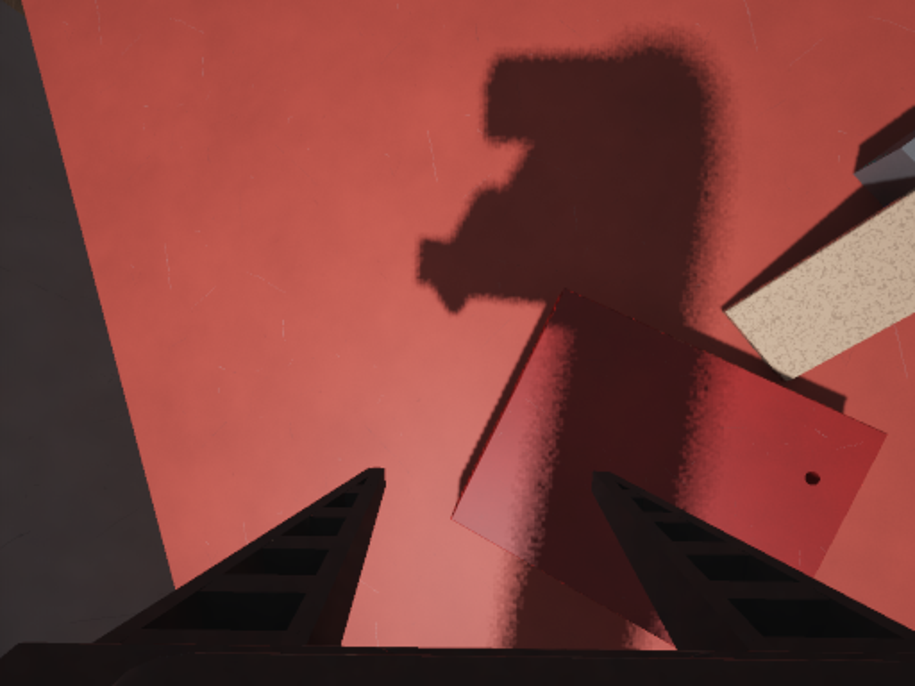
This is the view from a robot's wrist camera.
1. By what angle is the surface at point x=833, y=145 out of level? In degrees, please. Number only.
0
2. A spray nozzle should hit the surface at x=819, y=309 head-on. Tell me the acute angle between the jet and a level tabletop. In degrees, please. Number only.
75
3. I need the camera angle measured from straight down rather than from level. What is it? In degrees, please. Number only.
8
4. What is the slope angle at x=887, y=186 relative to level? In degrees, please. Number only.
90
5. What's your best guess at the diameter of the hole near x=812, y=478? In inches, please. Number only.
0.2
